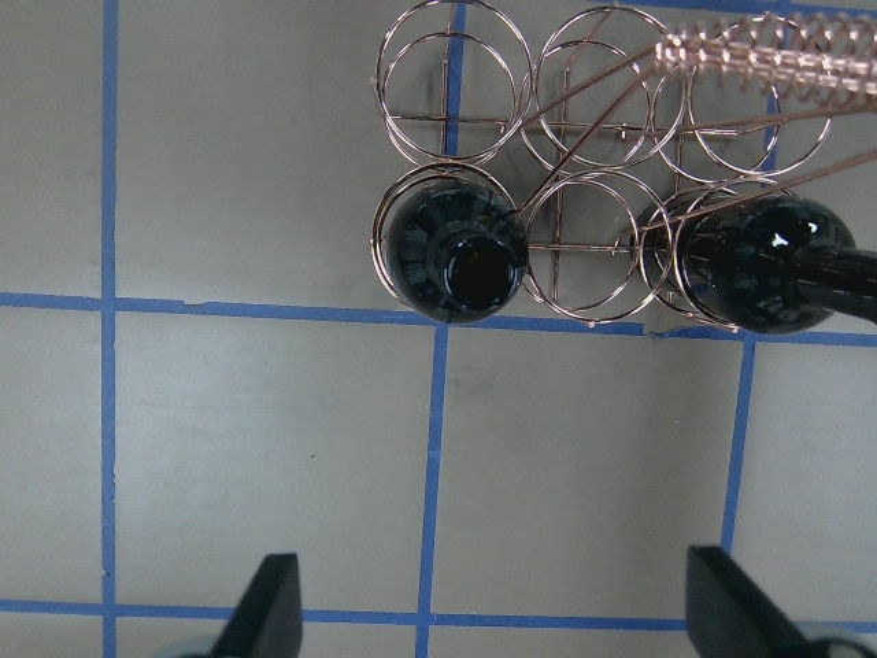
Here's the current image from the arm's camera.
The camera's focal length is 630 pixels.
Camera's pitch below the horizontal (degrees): 83
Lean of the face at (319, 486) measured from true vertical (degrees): 90
